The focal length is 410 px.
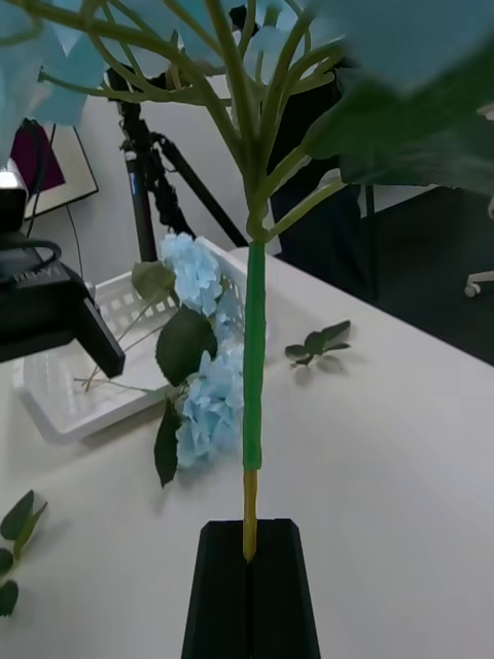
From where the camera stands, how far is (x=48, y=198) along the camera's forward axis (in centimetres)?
180.9

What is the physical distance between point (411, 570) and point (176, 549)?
0.730 feet

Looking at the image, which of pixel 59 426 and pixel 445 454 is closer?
pixel 445 454

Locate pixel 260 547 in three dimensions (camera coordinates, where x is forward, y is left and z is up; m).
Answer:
(0.089, -0.004, -0.048)

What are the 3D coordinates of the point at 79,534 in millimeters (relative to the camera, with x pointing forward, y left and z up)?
(448, 181, -228)

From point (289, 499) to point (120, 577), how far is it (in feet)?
0.608

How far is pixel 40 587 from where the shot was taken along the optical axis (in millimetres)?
407

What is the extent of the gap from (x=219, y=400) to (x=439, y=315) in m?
1.629

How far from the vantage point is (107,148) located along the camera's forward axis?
197.6 centimetres

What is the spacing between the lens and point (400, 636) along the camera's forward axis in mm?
310

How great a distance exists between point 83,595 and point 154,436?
0.200 meters

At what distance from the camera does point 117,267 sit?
2256 millimetres

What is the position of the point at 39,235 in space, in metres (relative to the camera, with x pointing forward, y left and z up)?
(1.973, 0.992, 0.470)

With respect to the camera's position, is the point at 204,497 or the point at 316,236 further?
the point at 316,236

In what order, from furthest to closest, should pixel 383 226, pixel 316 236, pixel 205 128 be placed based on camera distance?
pixel 383 226
pixel 205 128
pixel 316 236

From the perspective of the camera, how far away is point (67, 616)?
37.8 cm

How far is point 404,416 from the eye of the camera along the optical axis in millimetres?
484

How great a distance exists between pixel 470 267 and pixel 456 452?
6.437ft

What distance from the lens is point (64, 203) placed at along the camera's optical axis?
1865 millimetres

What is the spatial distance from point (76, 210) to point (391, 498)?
6.704 ft

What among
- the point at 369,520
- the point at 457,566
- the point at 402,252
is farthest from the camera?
the point at 402,252

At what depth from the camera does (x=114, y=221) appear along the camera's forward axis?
2143mm

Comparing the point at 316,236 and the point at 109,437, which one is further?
the point at 316,236
